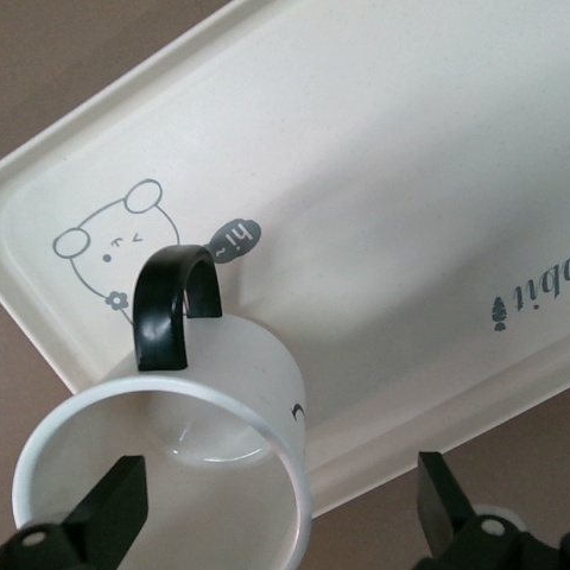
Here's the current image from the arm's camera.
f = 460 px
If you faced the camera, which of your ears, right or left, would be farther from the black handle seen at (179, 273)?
left
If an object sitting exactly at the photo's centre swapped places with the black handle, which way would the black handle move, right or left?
right
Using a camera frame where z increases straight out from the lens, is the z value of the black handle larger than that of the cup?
no
